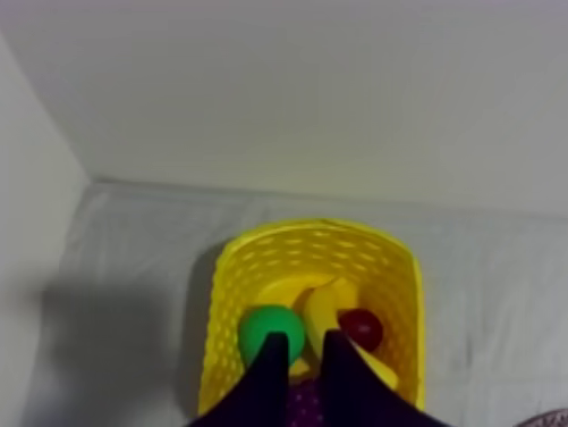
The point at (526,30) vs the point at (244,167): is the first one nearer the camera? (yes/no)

yes

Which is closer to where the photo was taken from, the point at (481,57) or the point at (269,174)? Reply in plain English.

The point at (481,57) sits closer.

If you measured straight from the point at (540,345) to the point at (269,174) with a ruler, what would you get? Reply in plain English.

Straight line: 40.4 cm.

